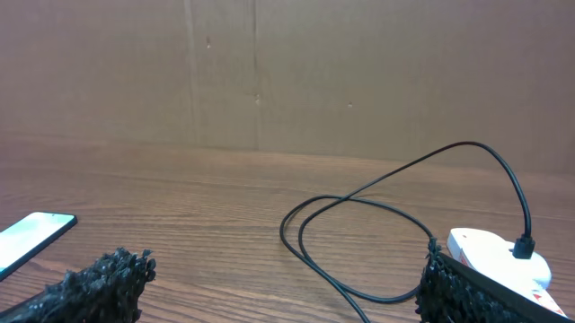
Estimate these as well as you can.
[request] distance left right from fingers to the phone at pixel (39,229) (m)? Roughly is fine.
[reply] 0.33 to the left
